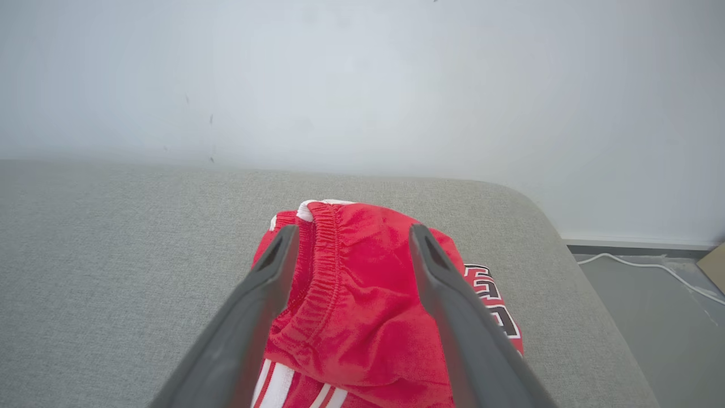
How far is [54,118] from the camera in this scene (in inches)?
19.78

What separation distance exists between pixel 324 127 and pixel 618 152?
1.954 ft

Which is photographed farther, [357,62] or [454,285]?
[357,62]

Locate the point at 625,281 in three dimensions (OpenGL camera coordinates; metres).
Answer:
(0.698, -0.204, -0.715)

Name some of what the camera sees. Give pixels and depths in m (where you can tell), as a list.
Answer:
- white cable [631, 264]
- garment [362, 294]: 0.172 m

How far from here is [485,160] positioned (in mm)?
566

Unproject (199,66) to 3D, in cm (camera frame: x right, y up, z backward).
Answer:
(-26.8, 22.6, -44.8)

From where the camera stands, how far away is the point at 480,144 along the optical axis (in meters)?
0.54

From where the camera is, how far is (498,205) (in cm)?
38.9

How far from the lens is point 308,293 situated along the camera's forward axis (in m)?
0.16

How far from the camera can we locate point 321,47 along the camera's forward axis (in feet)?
1.41

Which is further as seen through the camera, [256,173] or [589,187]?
[589,187]

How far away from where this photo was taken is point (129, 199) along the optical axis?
1.079 ft

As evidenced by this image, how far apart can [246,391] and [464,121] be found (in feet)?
1.75

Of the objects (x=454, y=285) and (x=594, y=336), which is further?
(x=594, y=336)

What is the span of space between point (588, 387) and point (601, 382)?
15mm

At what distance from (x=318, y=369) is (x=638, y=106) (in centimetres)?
68.0

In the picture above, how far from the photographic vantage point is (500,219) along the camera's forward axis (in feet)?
1.20
